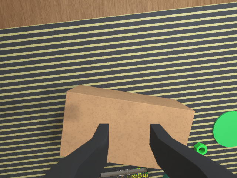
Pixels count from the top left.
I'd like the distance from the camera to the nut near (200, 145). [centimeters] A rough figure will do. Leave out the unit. 36
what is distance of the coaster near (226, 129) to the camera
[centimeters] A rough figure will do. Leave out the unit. 36
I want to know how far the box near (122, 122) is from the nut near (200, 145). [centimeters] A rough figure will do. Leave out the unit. 23
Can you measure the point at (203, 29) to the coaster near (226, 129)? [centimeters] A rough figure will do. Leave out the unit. 25
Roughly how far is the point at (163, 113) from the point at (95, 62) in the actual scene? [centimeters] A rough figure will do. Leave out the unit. 19
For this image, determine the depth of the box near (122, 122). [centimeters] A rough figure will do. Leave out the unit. 26
